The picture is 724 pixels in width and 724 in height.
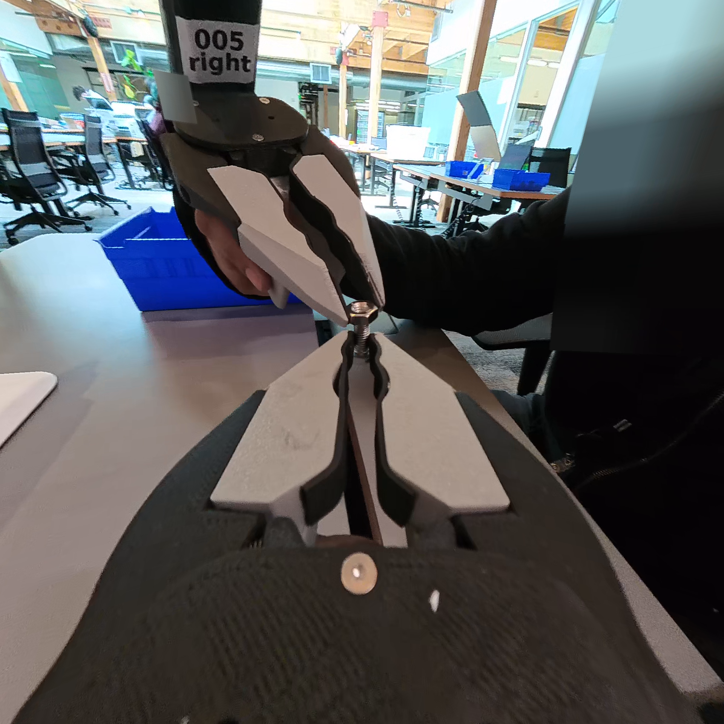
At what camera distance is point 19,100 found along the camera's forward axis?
4.58 meters

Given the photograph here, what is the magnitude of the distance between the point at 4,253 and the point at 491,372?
1.75 metres

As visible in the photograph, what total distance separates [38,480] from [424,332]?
408mm

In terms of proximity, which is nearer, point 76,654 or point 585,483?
point 76,654

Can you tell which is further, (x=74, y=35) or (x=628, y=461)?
(x=74, y=35)

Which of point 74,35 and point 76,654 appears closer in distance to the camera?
point 76,654

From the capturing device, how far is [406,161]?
3966mm

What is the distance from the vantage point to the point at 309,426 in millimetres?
82

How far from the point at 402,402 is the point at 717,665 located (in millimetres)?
454

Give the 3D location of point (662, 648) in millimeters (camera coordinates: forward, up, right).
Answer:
(168, -158, 167)

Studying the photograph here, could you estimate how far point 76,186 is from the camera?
146.27 inches

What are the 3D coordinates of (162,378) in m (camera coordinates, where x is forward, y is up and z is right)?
(0.325, -0.017, -0.213)

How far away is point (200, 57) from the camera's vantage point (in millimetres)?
155

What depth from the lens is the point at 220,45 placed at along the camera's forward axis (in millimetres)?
154

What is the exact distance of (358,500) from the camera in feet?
0.75

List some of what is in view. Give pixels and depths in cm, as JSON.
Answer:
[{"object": "hex nut", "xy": [363, 311], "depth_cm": 13.6}, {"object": "grey table", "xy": [196, 372], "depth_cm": 33.4}, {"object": "blue bin", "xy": [164, 266], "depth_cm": 39.9}, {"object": "white base plate", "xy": [19, 395], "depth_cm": 28.8}]

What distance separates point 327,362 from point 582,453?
14.93 inches

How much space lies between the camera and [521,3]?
12.258 ft
